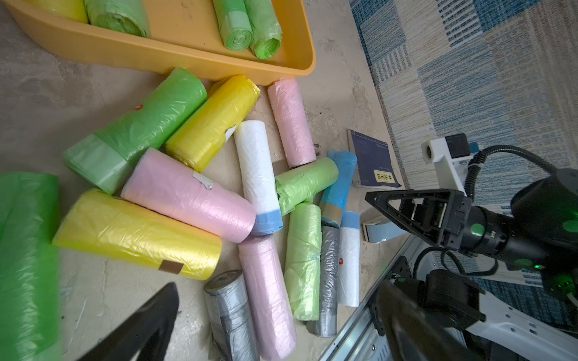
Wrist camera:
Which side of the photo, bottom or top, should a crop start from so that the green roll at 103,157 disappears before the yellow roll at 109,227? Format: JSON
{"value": "top"}
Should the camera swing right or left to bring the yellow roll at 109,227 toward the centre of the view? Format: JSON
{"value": "left"}
